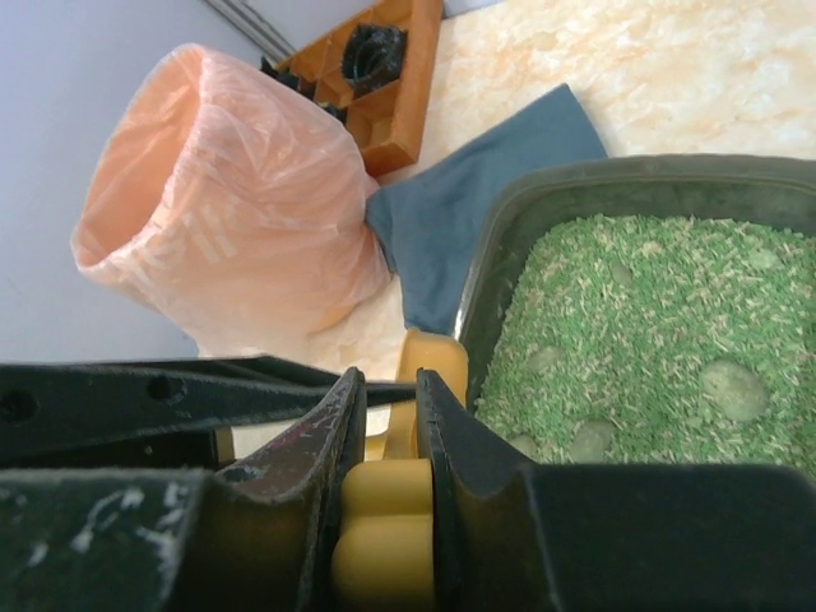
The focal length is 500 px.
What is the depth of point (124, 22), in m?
0.699
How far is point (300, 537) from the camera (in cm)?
6.3
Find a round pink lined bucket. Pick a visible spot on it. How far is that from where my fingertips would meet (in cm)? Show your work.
Where the fingertips would meet: at (395, 378), depth ≈ 14.9 cm
Round pink lined bucket: at (218, 191), depth ≈ 39.6 cm
Forward = object depth - fingertip depth = 39.6 - 14.9 = 24.7 cm
Right of the fingertips ≈ -14.7 cm
Down from the fingertips ≈ -11.4 cm
Straight-line distance = sqrt(forward^2 + right^2 + down^2) = sqrt(24.7^2 + (-14.7)^2 + (-11.4)^2) = 30.9 cm
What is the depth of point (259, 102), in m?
0.408
